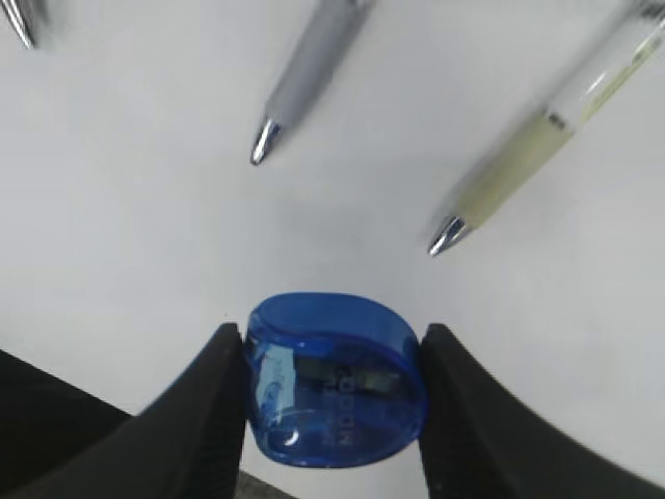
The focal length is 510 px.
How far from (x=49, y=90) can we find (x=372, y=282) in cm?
12.4

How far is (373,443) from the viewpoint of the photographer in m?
0.11

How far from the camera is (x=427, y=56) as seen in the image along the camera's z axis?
0.502ft

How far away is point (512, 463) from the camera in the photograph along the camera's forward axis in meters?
0.07

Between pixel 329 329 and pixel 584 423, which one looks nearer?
pixel 329 329

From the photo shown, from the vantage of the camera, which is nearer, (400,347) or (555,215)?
(400,347)

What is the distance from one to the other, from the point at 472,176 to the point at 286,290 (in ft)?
0.26

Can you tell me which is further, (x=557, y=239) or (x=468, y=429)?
(x=557, y=239)

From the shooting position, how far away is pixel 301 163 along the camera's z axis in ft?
0.56

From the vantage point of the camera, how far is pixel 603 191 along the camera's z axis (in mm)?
169

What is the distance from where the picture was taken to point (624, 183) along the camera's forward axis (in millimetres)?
167

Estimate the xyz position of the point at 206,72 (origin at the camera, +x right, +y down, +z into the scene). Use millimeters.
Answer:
(-40, -49, 158)

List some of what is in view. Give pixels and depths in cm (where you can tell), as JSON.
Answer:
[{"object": "blue pencil sharpener", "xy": [336, 376], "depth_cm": 10.4}, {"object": "grey pen", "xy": [301, 77], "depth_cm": 14.9}, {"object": "clear yellowish pen", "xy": [529, 156]}]

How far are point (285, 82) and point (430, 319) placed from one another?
0.332 ft

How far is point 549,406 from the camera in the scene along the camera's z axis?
0.21 m

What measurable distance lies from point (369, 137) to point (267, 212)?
0.04m

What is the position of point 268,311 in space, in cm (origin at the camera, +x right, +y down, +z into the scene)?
(-1.4, 1.7, 10.8)

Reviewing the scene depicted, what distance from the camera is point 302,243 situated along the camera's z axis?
0.18 meters
